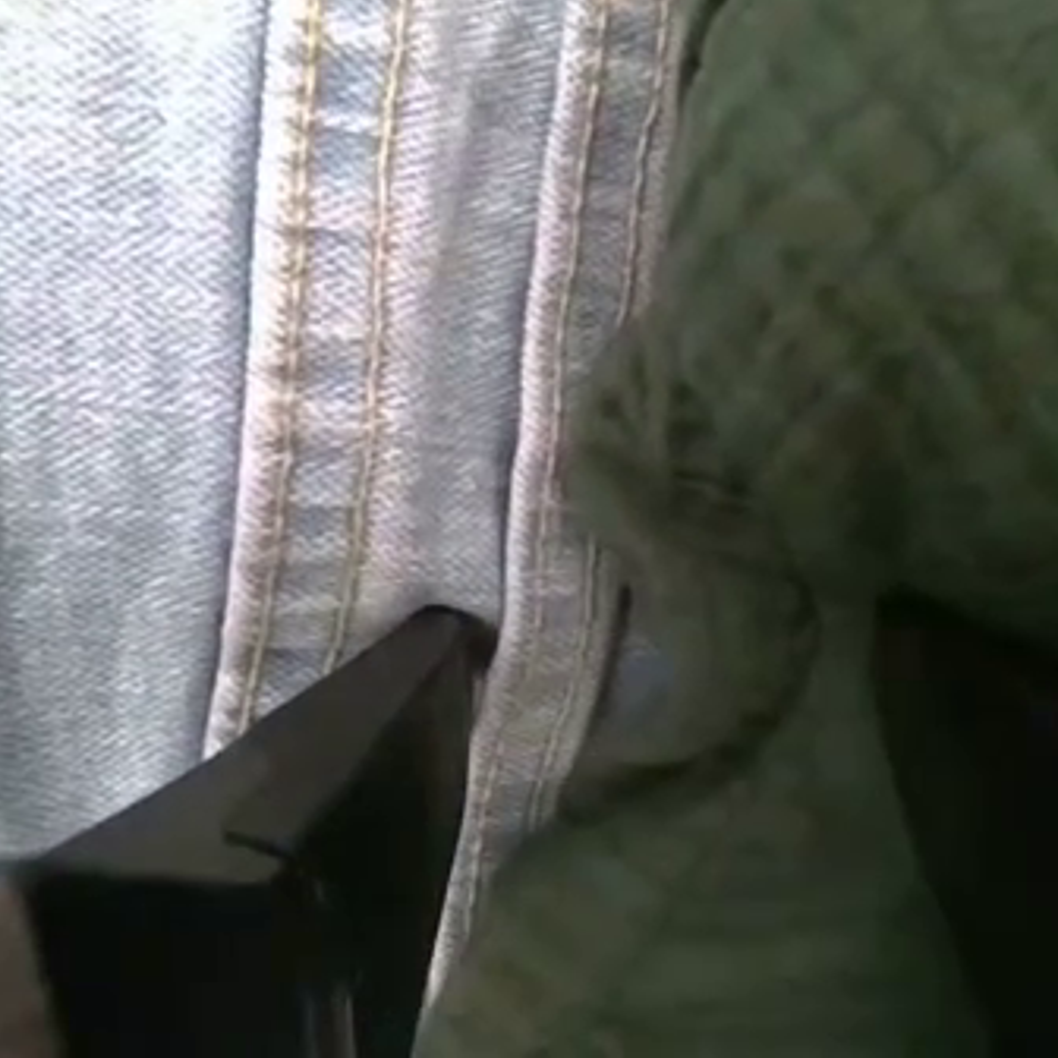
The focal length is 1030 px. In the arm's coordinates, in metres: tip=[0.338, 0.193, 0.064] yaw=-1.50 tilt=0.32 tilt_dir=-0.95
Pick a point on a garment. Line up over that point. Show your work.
Garment: pixel (108, 234)
Going straight down, the gripper lands at: (670, 667)
Offset right in the picture ~ -0.053 m
Offset up in the picture ~ 0.045 m
Picture right, in the arm's axes = (cos(yaw), sin(yaw)) = (cos(-1.50), sin(-1.50)) = (0.071, -0.997)
Picture up, in the arm's axes = (-sin(yaw), cos(yaw)) = (0.997, 0.071)
Move = offset right * picture right + offset up * picture up = -0.053 * (0.071, -0.997) + 0.045 * (0.997, 0.071) = (0.041, 0.056) m
New position = tip + move = (0.338, 0.193) + (0.041, 0.056) = (0.379, 0.249) m
Length of the move = sqrt(0.041**2 + 0.056**2) = 0.069 m
Lined up before the move (within 0.02 m)? 0.069 >= 0.02, so no
